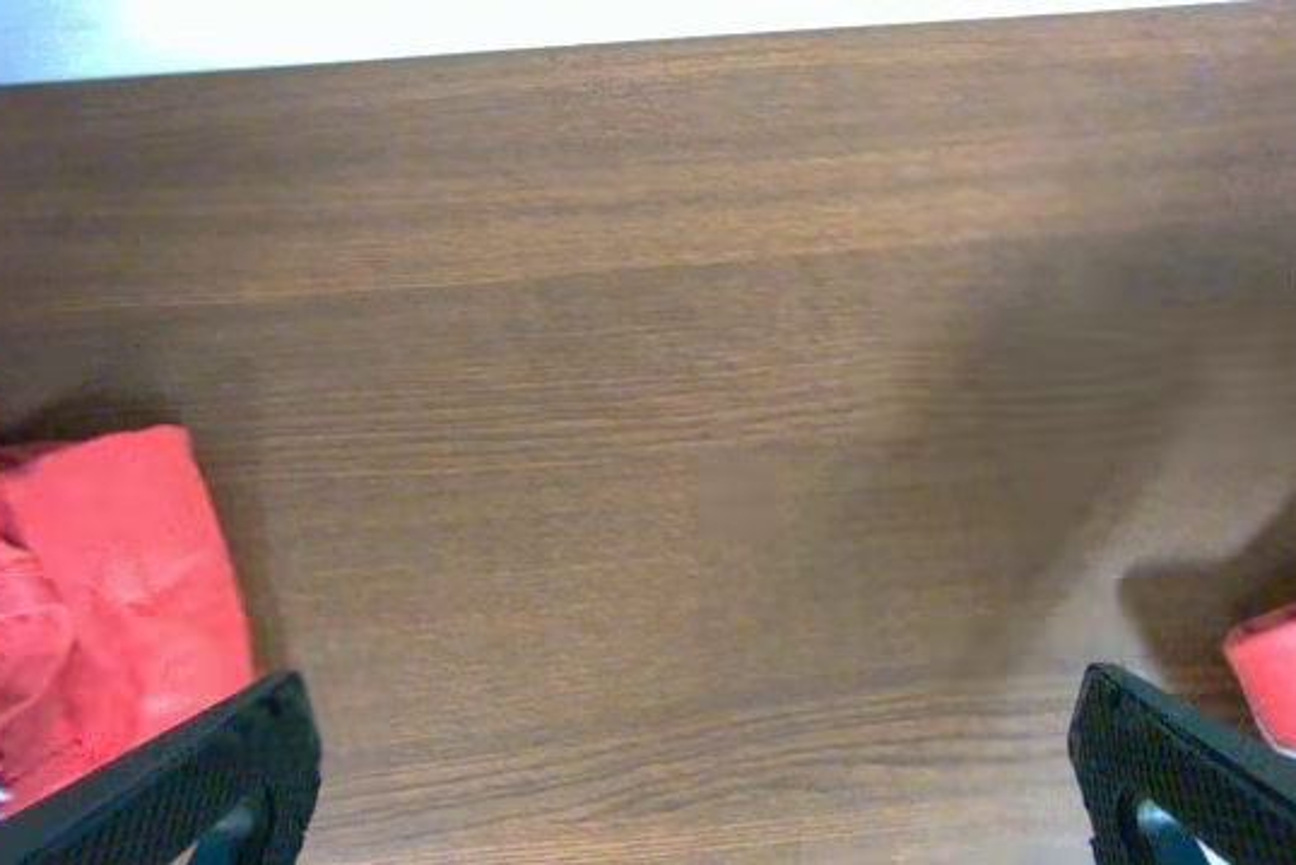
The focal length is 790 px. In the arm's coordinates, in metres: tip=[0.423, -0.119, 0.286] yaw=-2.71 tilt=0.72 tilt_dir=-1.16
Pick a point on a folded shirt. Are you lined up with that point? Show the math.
Folded shirt: at (73, 605)
Where the gripper would land if lowered vertically: (684, 664)
Error right in the image ≈ -0.271 m
Error up in the image ≈ 0.022 m
Image right, in the arm's axes = (cos(yaw), sin(yaw)) = (cos(-2.71), sin(-2.71)) = (-0.908, -0.418)
Image up, in the arm's axes = (-sin(yaw), cos(yaw)) = (0.418, -0.908)
Move = error right · image right + error up · image up = -0.271 · (-0.908, -0.418) + 0.022 · (0.418, -0.908) = (0.255, 0.093) m
Goal = tip + move = (0.423, -0.119) + (0.255, 0.093) = (0.678, -0.026) m
Distance to move = √(0.255² + 0.093²) = 0.271 m
Lined up (within 0.02 m)? 0.271 ≥ 0.02, so no
